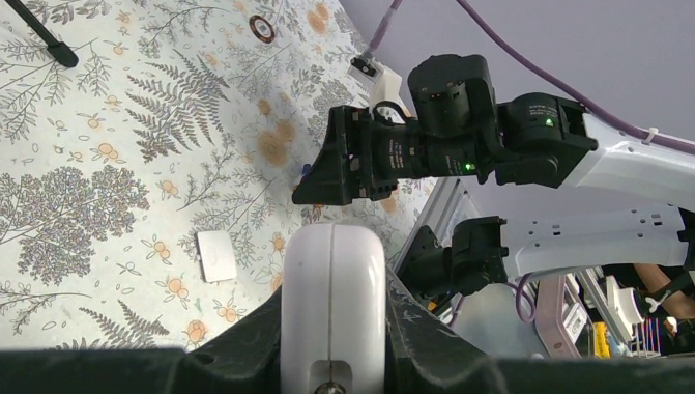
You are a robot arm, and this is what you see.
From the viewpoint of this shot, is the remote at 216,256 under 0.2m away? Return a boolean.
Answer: False
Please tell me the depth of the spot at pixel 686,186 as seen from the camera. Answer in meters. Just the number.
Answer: 0.415
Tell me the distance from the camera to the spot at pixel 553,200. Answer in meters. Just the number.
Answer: 0.853
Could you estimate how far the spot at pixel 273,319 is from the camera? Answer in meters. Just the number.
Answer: 0.096
